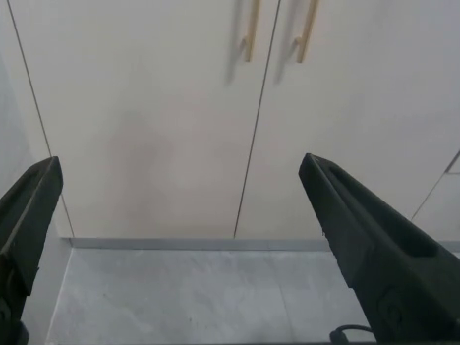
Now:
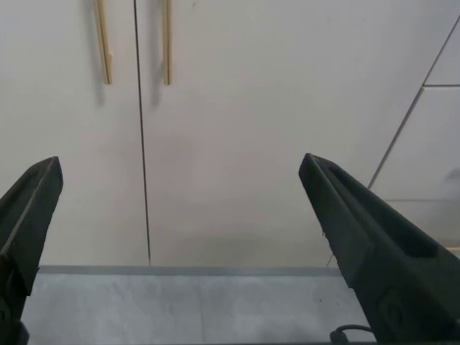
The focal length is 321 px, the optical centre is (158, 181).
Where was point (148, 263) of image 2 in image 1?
[236, 235]
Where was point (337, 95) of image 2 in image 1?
[447, 73]
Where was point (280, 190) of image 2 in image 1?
[377, 160]
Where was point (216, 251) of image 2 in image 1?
[302, 221]
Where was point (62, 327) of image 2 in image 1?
[151, 297]
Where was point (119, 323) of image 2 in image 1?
[203, 293]
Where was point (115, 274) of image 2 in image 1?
[190, 250]
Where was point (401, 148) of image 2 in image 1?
out of view
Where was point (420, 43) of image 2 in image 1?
out of view
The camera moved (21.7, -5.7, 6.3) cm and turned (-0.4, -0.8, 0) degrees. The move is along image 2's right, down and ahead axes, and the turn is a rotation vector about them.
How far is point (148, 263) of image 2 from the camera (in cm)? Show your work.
Match in image 1: (236, 235)
Lens distortion: small
Without the rotation = (236, 235) rotated by (0.4, 0.8, 0) degrees = (241, 233)
Shift in x = 241 - 148 = 93 px
Pixels from centre = 241 - 158 = 83 px
Depth = (focal length * move right - pixels from centre * move ahead) / shift = (321 * 21.7 - 83 * 6.3) / 93 = (6965.7 - 522.9) / 93 = 6442.8 / 93 = 69.3 cm
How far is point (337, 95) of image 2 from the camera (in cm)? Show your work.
Match in image 1: (447, 73)
Lens distortion: too large to triangulate
Depth ≈ 41.2 cm
